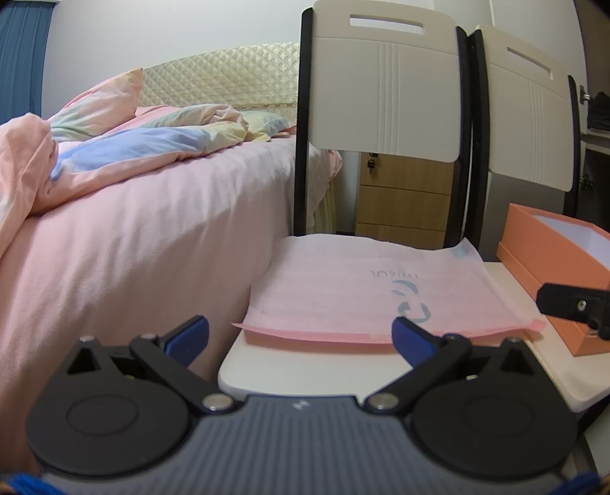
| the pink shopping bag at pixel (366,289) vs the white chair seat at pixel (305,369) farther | pink shopping bag |
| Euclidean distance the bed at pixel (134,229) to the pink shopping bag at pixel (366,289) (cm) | 31.9 |
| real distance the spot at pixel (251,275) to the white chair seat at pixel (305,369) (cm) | 17.2 |
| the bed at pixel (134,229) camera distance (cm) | 21.0 |
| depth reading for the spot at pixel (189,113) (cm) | 70.2 |
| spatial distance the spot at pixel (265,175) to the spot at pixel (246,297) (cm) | 22.0 |
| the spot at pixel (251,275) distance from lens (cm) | 39.4 |
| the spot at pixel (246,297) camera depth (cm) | 37.8 |
